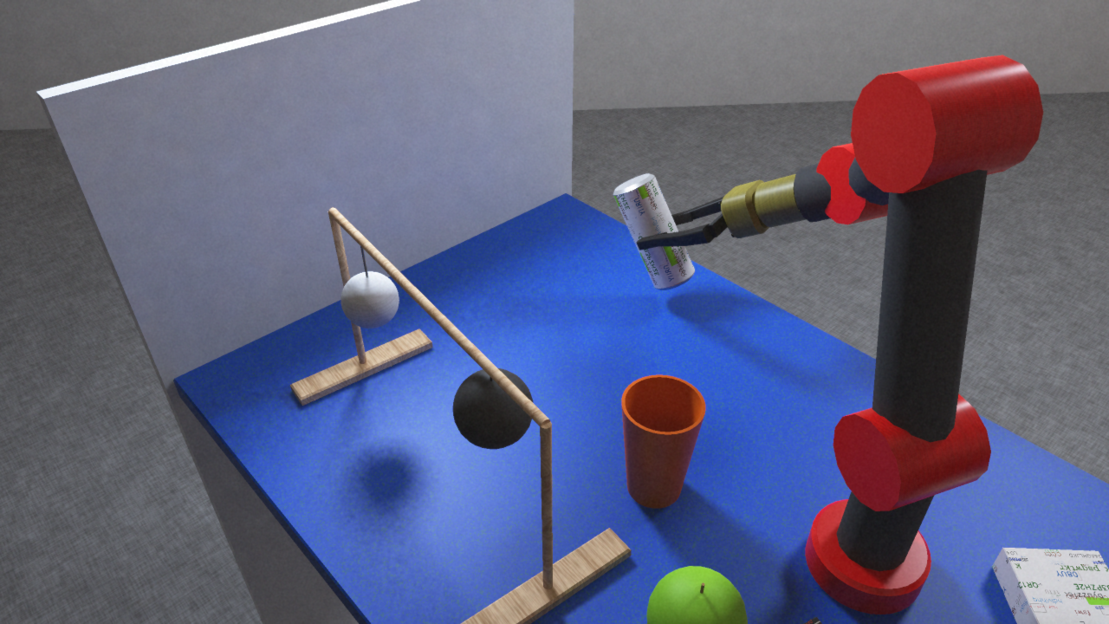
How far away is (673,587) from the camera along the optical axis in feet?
2.001

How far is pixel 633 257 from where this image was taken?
107.5 cm

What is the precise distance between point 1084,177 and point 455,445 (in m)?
2.802

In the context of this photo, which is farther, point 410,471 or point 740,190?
point 740,190

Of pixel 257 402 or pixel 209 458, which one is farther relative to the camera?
pixel 209 458

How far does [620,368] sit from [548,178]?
1.250ft

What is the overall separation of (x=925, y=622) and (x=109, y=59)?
3217 mm

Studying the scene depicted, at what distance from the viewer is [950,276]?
0.518 metres

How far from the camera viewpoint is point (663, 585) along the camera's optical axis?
24.35 inches

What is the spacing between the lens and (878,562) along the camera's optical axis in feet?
2.133

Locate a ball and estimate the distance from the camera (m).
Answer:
[489,411], 0.592 m

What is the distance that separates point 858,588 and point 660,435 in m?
0.199

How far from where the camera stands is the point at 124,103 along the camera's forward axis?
2.375ft

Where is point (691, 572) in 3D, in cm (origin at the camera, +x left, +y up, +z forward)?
(-10.7, -20.2, 61.9)

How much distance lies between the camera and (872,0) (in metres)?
3.008

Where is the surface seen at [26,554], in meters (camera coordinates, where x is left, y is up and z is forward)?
(1.043, -0.478, 1.575)

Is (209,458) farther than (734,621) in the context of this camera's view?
Yes

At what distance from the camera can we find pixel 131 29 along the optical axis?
2871 millimetres
